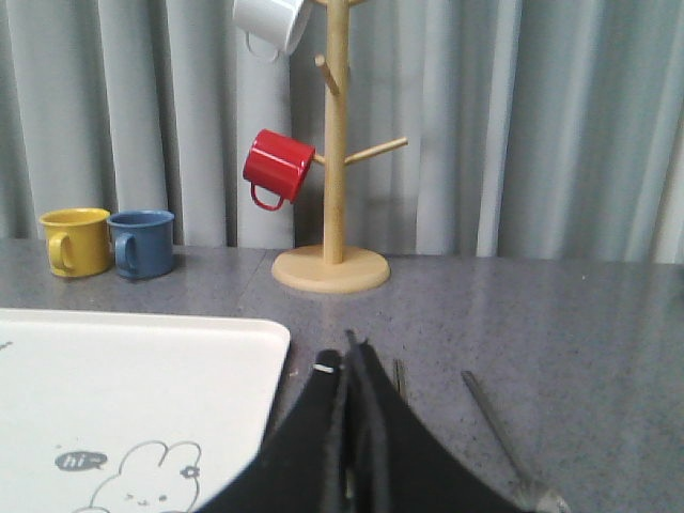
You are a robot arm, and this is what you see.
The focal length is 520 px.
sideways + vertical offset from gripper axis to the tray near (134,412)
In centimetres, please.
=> Left: 15.1 cm; down: 17.4 cm.
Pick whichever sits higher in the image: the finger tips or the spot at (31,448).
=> The finger tips.
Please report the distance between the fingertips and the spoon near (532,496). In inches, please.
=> 10.0 in.
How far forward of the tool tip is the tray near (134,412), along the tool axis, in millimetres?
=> 213 mm.
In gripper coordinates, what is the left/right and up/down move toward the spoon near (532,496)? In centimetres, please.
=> Right: 11.0 cm; down: 17.8 cm.
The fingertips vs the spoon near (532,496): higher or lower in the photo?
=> Higher.
